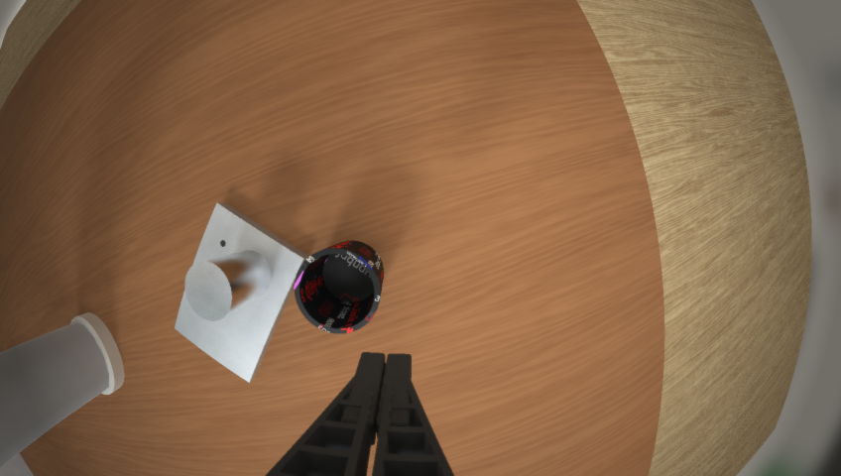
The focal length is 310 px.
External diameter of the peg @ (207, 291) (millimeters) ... 32 mm
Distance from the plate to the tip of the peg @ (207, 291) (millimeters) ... 54 mm
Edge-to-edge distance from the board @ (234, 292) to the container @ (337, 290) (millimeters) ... 9 mm
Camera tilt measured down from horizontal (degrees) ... 84°
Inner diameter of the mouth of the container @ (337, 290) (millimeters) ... 39 mm
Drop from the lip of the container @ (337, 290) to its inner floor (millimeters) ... 50 mm
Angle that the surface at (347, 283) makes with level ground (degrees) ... 0°
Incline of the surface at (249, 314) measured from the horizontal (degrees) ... 0°
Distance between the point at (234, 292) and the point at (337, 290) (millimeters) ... 73 mm
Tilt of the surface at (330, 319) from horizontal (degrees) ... 90°
